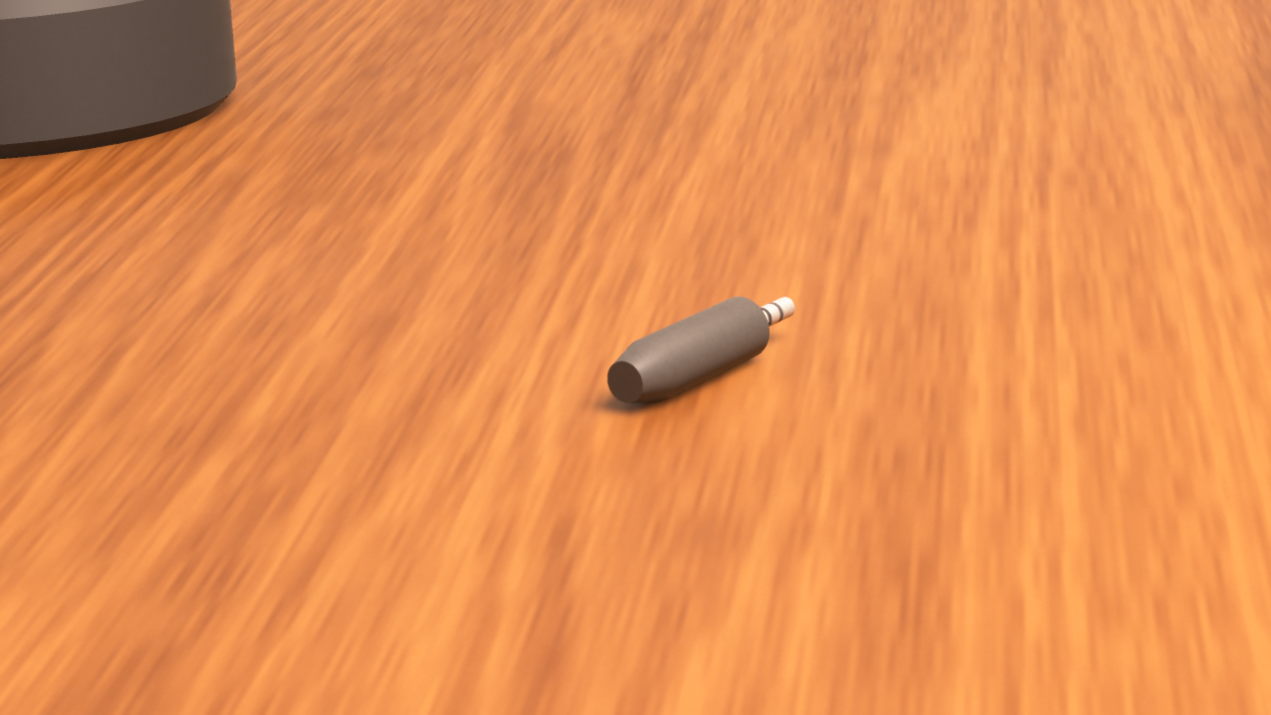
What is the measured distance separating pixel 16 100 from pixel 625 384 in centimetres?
24.4

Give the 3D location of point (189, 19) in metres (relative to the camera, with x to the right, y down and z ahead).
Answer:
(-0.098, -0.075, 0.747)

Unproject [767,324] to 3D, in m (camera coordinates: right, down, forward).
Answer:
(0.021, -0.005, 0.551)

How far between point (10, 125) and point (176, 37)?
4.3 centimetres

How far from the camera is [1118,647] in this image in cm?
42.3

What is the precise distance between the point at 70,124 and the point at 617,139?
0.118 metres

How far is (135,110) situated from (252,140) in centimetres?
2.6

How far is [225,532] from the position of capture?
0.483 m

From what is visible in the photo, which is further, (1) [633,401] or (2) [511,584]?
(1) [633,401]

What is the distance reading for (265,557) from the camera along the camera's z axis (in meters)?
0.472

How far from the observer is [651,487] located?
494 millimetres

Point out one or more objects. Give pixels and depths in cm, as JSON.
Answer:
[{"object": "plug", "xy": [694, 350], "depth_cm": 53.4}]

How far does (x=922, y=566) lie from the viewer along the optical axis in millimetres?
455

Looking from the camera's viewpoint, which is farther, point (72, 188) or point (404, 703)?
point (72, 188)

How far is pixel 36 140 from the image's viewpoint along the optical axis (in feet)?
2.389

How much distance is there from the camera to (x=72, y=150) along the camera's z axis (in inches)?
28.95

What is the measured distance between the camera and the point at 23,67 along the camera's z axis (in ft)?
2.373

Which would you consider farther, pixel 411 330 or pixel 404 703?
pixel 411 330
